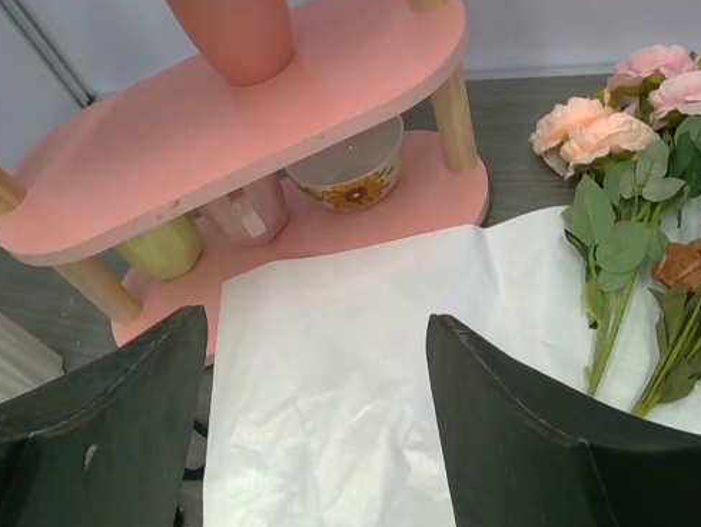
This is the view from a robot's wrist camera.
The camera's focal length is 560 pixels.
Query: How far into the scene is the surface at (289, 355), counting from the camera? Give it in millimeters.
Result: 469 millimeters
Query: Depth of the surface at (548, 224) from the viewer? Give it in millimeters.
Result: 484 millimeters
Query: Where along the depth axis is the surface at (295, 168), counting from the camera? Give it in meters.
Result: 0.508 meters
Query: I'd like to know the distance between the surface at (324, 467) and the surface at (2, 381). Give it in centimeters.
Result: 31.3 centimeters
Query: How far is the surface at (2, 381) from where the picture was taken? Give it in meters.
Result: 0.497 meters
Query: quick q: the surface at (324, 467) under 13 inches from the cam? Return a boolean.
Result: false
